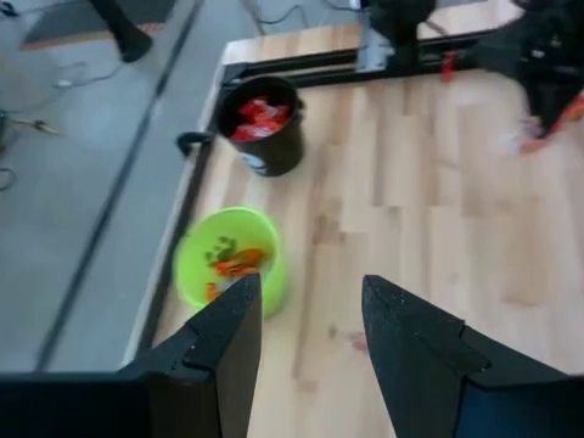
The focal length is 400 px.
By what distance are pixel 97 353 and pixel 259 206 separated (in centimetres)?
132.2

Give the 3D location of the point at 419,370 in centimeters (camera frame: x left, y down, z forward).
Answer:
(-2.4, 2.8, 7.4)

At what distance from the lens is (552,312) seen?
19.14 inches

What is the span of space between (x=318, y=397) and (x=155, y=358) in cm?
49.6

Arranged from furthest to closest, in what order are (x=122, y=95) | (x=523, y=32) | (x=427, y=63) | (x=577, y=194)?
1. (x=122, y=95)
2. (x=427, y=63)
3. (x=577, y=194)
4. (x=523, y=32)

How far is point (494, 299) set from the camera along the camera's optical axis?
20.07 inches

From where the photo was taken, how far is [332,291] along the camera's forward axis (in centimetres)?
57.3

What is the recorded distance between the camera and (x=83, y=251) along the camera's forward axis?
75.04 inches

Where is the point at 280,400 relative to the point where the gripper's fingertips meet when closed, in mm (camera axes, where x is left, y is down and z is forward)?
(22, 221, 408)

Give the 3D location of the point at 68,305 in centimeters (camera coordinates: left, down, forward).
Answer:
(103.0, 40.1, 176.4)

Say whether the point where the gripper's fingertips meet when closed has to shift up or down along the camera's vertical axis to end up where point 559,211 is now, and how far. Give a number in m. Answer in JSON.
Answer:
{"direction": "up", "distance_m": 0.031}

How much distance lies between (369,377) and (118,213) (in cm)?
178.0

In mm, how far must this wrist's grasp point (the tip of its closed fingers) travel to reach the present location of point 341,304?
465

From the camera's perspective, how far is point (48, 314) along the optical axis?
1772 mm

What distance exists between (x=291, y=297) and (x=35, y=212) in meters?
2.126

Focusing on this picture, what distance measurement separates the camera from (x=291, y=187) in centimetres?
68.4

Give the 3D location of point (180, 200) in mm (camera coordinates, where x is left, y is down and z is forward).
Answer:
(205, -35, 718)

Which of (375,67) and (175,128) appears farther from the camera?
(175,128)

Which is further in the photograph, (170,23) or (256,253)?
(170,23)

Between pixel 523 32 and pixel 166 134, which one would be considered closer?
pixel 523 32

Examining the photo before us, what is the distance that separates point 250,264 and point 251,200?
13.7 cm

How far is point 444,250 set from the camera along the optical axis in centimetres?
56.0

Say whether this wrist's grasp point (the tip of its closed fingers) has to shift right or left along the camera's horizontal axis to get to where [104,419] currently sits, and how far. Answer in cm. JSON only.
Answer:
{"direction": "left", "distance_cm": 2.3}

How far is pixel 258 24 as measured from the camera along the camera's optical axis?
1.301 meters

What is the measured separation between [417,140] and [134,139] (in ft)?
6.398

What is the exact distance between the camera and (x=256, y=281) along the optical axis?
0.320 feet

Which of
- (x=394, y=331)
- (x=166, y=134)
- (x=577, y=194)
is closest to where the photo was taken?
(x=394, y=331)
